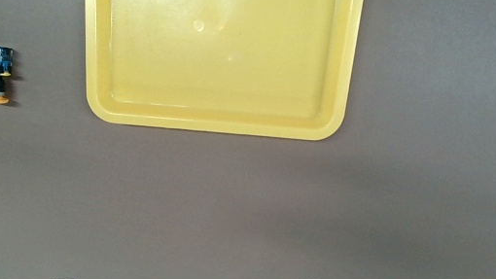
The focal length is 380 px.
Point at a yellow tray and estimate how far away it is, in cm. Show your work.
Pixel: (223, 25)
Opposite edges: (86, 29), (358, 29)
Span in the image = 358 − 86 = 272 px
Real span ≈ 33.7 cm
Depth = focal length × real span / span in the image = 380 × 33.7 / 272 = 47.1 cm
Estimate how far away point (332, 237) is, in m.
0.551
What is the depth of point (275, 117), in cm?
51.0
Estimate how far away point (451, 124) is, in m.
0.497
